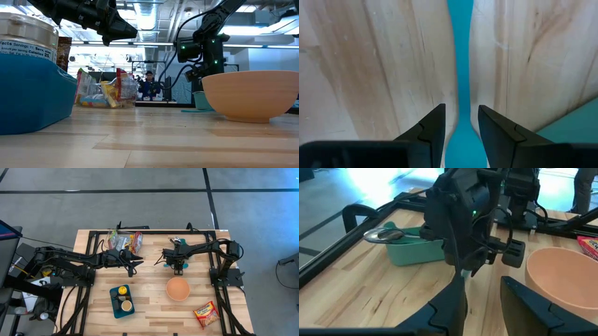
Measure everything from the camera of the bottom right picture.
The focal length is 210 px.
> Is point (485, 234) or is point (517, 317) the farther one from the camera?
Point (485, 234)
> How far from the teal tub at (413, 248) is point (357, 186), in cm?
Approx. 320.2 cm
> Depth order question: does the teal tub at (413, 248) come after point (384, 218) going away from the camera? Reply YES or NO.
NO
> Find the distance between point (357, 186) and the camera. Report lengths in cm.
Approx. 319.5 cm
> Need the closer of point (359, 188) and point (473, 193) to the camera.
Point (473, 193)
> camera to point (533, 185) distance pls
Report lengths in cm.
Approx. 50.3 cm
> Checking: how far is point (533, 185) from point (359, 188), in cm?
Approx. 314.5 cm
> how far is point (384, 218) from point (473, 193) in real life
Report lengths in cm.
Approx. 42.8 cm
